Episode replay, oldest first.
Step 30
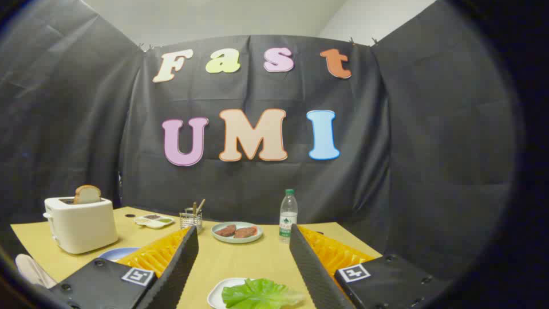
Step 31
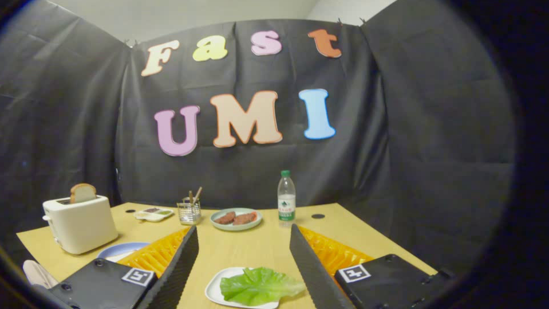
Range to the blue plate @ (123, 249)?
Looks like 0.32 m.
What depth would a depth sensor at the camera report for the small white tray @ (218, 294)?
Its depth is about 0.25 m.
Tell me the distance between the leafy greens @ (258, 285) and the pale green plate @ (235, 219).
About 0.43 m, straight-line.
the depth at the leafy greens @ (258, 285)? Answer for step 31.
The camera is 0.27 m from the leafy greens @ (258, 285).
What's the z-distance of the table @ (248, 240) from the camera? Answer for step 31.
About 0.53 m.
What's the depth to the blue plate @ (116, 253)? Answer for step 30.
The depth is 0.30 m.
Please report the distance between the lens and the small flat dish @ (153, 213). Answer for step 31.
Somewhere near 0.68 m.
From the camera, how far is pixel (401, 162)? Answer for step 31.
It's 0.86 m away.
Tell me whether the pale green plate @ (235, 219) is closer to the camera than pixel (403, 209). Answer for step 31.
yes
